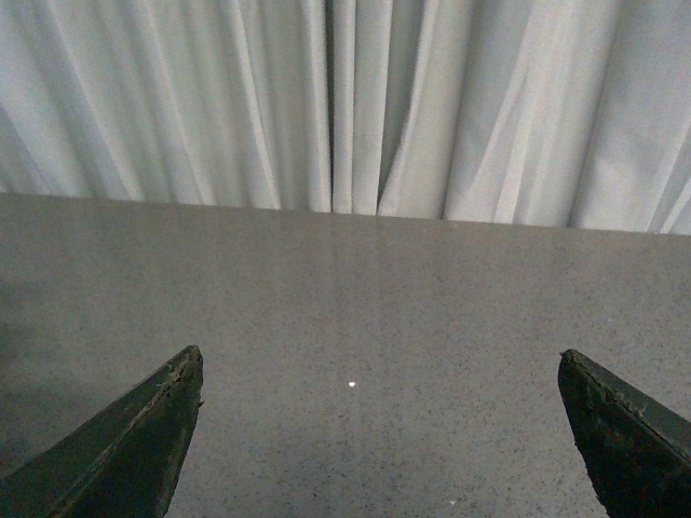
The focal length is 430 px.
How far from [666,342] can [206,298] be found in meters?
0.497

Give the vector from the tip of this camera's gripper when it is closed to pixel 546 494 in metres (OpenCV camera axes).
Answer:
(0.135, 0.142, 0.203)

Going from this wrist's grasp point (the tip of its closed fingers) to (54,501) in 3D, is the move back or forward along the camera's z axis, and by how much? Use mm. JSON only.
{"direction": "back", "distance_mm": 43}

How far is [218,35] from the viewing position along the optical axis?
59.4cm

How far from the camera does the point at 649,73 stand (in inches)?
19.17

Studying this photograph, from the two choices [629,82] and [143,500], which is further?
[629,82]

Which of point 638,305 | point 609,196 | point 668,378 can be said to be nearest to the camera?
point 668,378

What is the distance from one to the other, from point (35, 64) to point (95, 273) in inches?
15.07

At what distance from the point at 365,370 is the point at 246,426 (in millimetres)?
119

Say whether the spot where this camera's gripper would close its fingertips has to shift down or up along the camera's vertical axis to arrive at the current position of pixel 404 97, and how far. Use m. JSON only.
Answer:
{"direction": "up", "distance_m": 0.244}

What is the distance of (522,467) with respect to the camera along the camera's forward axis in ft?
1.053

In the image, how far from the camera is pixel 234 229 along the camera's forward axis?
0.667 meters

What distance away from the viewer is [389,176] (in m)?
0.643

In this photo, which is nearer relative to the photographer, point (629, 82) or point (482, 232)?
point (629, 82)

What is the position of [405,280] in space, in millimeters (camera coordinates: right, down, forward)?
(74, 20, 537)

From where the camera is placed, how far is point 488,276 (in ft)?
1.755

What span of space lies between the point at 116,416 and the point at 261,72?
62.0 cm

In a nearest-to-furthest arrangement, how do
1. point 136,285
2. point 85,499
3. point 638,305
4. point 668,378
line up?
1. point 85,499
2. point 668,378
3. point 638,305
4. point 136,285

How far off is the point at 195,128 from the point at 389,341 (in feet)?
1.568

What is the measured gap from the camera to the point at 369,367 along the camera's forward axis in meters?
0.414

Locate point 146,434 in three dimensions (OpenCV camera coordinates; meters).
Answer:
(-0.035, 0.030, 0.075)

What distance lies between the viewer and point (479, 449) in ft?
1.102

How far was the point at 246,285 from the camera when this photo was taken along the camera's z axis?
0.536 m

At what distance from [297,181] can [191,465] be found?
1.574ft

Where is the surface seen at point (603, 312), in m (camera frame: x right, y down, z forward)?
(0.282, 0.053, 0.467)

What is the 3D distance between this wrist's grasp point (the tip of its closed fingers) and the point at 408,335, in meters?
0.360

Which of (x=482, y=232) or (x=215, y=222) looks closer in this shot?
(x=482, y=232)
